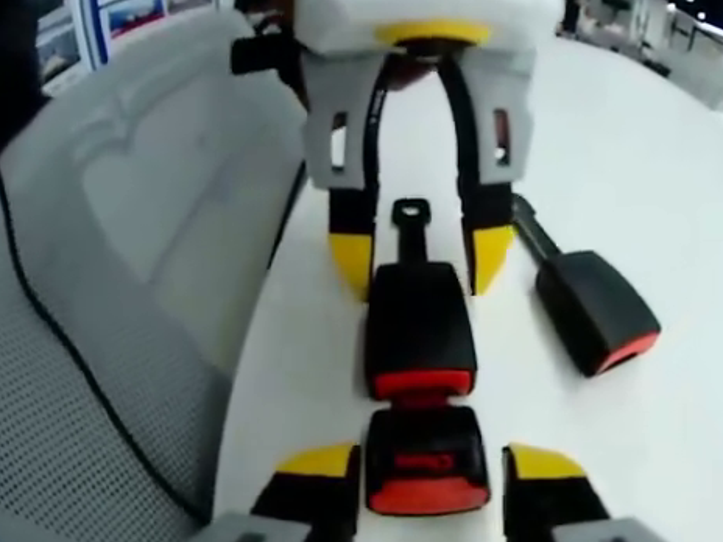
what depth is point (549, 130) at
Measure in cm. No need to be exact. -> 34
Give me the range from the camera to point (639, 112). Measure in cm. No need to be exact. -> 41
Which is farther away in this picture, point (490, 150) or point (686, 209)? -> point (686, 209)
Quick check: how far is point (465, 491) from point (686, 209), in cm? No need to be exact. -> 37
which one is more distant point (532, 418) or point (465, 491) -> point (532, 418)
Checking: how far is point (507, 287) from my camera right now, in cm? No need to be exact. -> 19
